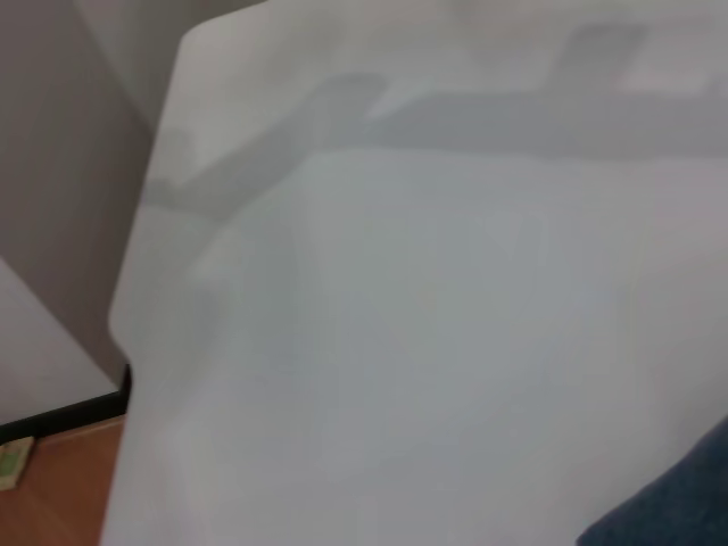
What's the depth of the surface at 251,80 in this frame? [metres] 0.544 metres
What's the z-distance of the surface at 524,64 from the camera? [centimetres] 45.0 centimetres
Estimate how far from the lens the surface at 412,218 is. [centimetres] 37.4 centimetres
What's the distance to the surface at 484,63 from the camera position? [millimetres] 466 millimetres
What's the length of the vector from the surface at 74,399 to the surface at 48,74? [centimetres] 58.6 centimetres
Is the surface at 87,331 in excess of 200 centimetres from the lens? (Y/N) N
